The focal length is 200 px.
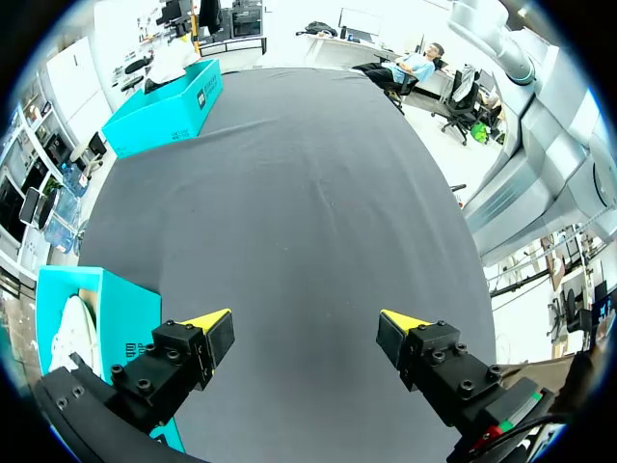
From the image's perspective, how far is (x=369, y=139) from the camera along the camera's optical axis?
1.567 feet

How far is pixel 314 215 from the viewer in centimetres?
35.5

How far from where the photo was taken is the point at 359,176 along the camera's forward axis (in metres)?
0.409

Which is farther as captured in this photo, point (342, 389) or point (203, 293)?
point (203, 293)

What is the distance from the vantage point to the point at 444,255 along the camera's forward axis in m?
0.344

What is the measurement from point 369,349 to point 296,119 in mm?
554

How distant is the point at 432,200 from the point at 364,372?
388 millimetres

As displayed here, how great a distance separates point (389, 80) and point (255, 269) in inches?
93.20

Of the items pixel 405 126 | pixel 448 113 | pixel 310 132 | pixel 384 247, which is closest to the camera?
pixel 384 247

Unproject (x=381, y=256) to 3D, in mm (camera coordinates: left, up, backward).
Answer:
(-127, -34, -332)

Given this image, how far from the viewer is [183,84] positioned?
20.53 inches

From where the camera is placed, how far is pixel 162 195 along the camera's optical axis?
34.8 centimetres

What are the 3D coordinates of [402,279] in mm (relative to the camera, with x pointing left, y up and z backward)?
(-163, -73, -316)

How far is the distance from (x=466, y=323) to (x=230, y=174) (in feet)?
1.858

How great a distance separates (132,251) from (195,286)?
17.1 cm

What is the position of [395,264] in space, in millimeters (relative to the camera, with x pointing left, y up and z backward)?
(-153, -49, -326)

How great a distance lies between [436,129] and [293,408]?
10.004ft

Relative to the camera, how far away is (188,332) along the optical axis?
6.5cm

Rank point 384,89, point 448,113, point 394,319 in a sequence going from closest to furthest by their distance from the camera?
point 394,319, point 384,89, point 448,113

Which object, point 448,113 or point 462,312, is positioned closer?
point 462,312

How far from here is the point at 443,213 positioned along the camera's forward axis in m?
0.391

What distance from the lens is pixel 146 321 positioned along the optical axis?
0.679 feet

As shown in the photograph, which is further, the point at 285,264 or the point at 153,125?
the point at 153,125
